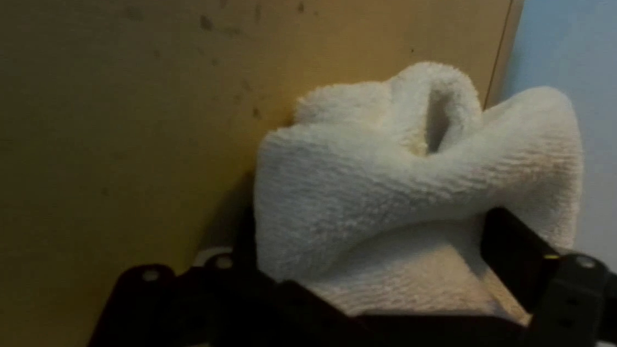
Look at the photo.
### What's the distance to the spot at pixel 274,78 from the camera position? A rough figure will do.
0.15m.

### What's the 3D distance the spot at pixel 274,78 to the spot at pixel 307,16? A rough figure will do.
0.03m.

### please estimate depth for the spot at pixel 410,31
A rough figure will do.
0.22m.

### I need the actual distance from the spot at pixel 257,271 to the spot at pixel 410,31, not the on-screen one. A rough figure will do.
0.17m.

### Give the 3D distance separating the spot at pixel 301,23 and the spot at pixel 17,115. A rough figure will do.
0.10m.

